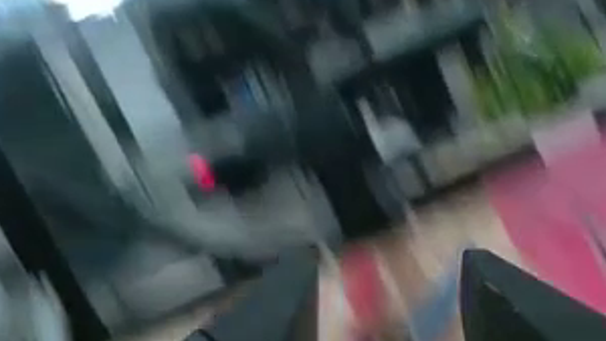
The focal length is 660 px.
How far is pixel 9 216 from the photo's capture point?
0.742m

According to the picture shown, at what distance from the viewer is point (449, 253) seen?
1.878 feet

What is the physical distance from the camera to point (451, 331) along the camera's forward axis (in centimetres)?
47.0

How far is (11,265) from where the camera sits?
74.7 centimetres

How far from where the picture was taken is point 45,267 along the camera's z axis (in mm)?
772

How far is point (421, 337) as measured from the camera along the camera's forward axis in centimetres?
47.6

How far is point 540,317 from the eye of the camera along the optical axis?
0.253ft

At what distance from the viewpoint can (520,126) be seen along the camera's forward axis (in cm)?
80.1

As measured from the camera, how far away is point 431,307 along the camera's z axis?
0.507 m
